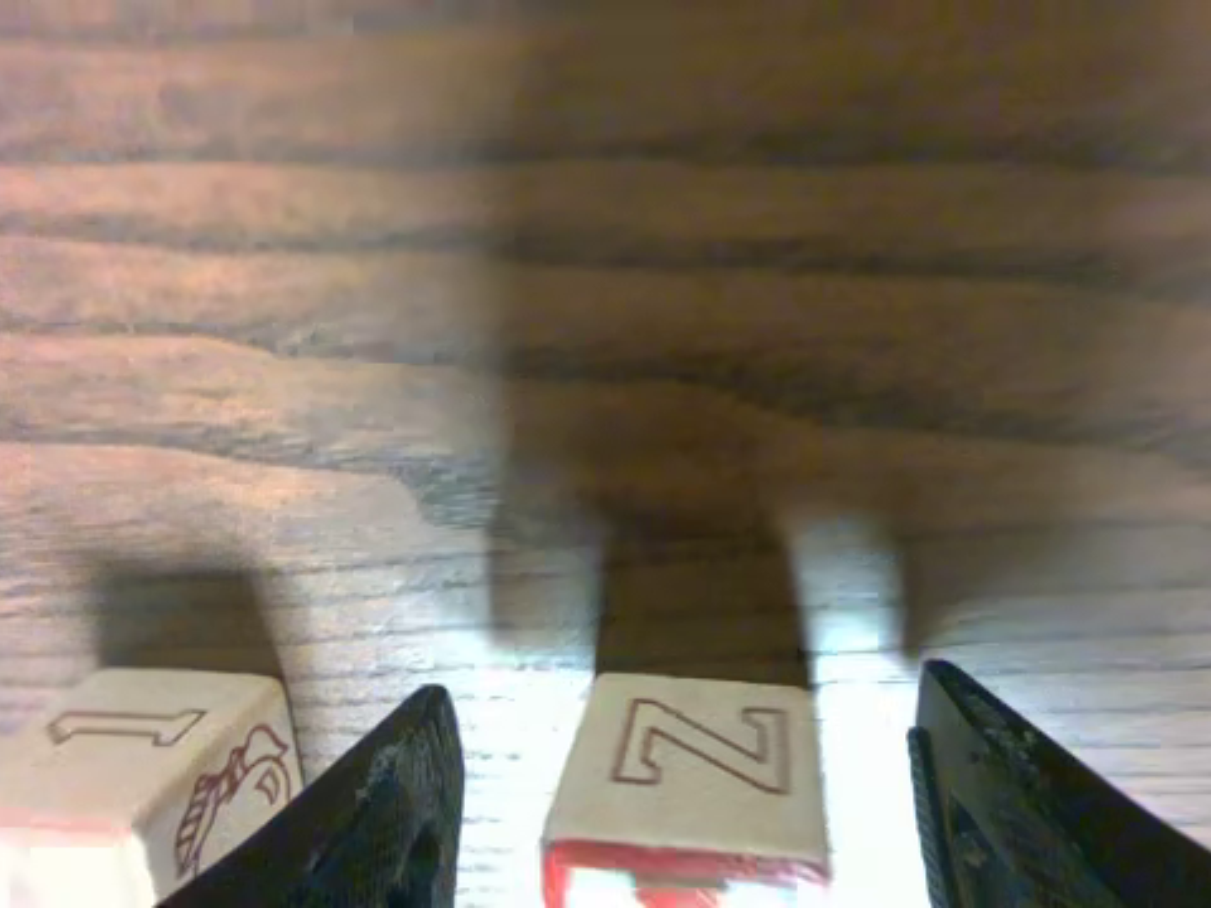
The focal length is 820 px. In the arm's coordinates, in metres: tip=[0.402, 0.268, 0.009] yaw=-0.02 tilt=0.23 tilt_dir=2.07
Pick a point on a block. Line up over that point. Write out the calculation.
Block: at (684, 820)
Going straight down, the gripper lands at: (666, 750)
Offset right in the image ≈ 0.003 m
Offset up in the image ≈ -0.001 m
Image right, in the arm's axes = (cos(yaw), sin(yaw)) = (cos(-0.02), sin(-0.02)) = (1.000, -0.020)
Image up, in the arm's axes = (-sin(yaw), cos(yaw)) = (0.020, 1.000)
Move = offset right × image right + offset up × image up = 0.003 × (1.000, -0.020) + (-0.001) × (0.020, 1.000) = (0.003, -0.001) m
Target = tip + move = (0.402, 0.268) + (0.003, -0.001) = (0.405, 0.267) m
Length of the move = √(0.003² + (-0.001)²) = 0.003 m
Already lined up (within 0.02 m)? 0.003 < 0.02, so yes
